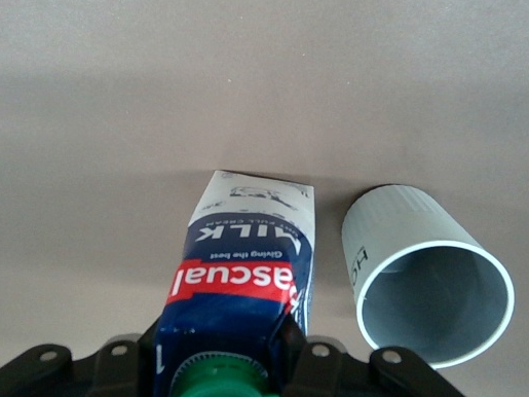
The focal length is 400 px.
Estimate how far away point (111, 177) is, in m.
0.310
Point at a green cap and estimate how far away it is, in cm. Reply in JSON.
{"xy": [222, 389], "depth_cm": 11.7}
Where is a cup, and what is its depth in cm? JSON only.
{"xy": [433, 295], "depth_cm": 26.7}
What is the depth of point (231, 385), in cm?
11.8
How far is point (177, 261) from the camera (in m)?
0.330
